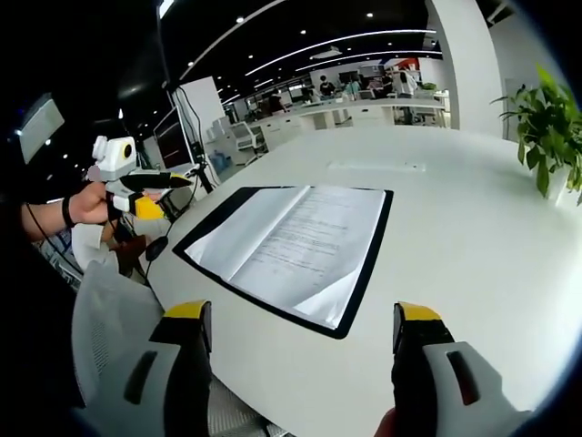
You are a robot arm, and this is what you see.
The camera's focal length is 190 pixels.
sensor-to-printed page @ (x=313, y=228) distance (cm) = 33.8
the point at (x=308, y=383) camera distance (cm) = 14.8
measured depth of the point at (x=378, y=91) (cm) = 340.5
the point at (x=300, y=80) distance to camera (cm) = 455.8
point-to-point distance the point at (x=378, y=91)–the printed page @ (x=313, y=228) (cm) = 468.2
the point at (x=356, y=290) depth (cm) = 22.3
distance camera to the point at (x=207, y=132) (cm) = 372.7
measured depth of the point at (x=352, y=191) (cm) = 40.2
